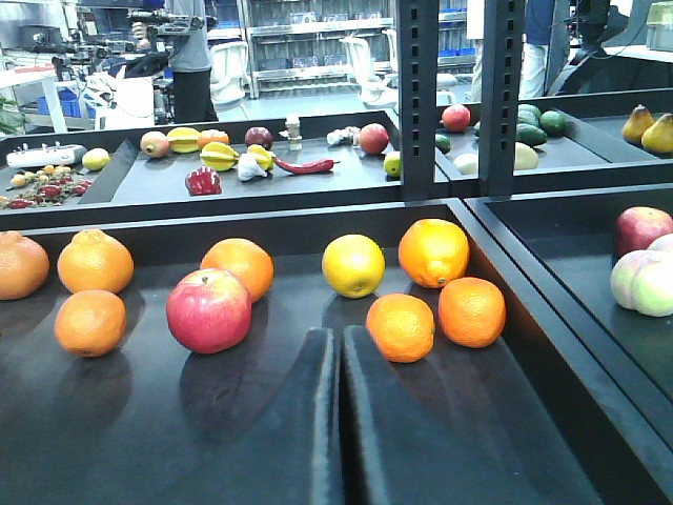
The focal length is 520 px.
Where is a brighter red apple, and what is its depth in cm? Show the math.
Position in the image: (208, 305)
Edge pixels: (166, 310), (250, 310)
Size in the image = 250 - 166 = 84 px
Actual size ≈ 9.2 cm
Depth = focal length * actual size / size in the image = 520 * 9.2 / 84 = 57.0 cm
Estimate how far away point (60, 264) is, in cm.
72.0
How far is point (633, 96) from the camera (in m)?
1.570
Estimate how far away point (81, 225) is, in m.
0.904
